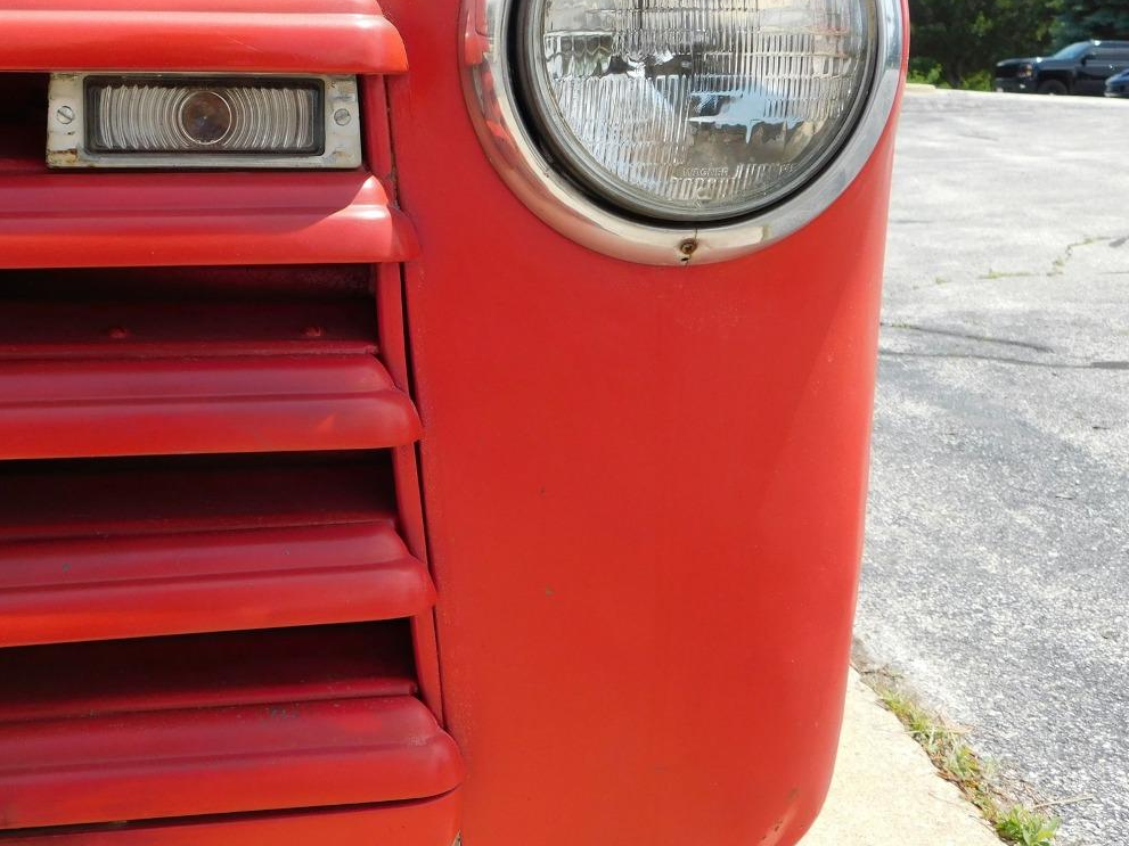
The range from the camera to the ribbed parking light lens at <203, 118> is eighty-eight centimetres.
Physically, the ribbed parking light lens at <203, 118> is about eleven centimetres in length.
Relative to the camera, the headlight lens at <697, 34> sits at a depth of eighty-eight centimetres.
